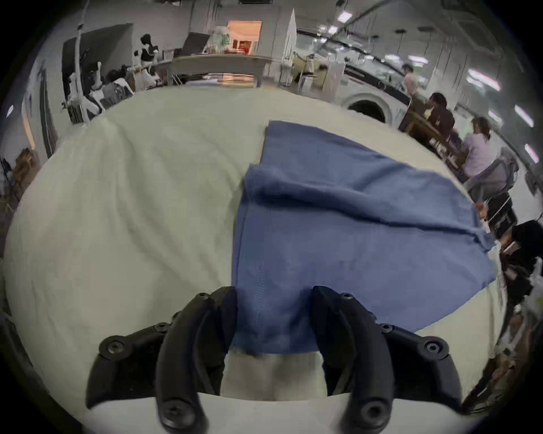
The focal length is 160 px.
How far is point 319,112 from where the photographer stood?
389 millimetres

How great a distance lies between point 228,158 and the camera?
165 millimetres

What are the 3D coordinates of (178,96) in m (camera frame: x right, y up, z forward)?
(-0.269, 0.351, 0.326)

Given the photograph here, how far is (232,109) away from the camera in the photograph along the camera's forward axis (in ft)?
0.909

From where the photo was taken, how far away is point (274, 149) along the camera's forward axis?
188mm

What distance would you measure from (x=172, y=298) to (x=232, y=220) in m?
0.071

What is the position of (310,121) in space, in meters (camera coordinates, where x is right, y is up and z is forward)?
(0.085, 0.208, 0.302)

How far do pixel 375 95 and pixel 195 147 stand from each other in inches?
49.21

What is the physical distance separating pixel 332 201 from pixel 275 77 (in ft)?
19.797

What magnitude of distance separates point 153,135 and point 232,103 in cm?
20.5

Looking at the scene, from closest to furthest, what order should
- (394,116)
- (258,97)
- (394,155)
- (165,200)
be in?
(165,200) → (394,155) → (258,97) → (394,116)

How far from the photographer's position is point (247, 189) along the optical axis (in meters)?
0.140

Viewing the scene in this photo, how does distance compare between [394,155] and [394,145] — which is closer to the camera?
[394,155]

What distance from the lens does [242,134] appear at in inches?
8.09

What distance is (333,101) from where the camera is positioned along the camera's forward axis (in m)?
0.869

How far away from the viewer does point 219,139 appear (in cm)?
18.9

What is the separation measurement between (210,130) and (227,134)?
3.0 centimetres

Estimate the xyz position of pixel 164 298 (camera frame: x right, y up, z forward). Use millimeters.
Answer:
(-68, -51, 78)

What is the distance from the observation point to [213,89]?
0.390m

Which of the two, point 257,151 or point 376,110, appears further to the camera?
point 376,110

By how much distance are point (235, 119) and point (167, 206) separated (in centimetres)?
20.2

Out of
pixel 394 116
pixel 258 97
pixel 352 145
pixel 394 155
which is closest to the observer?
pixel 352 145

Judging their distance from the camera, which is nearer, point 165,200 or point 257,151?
point 165,200
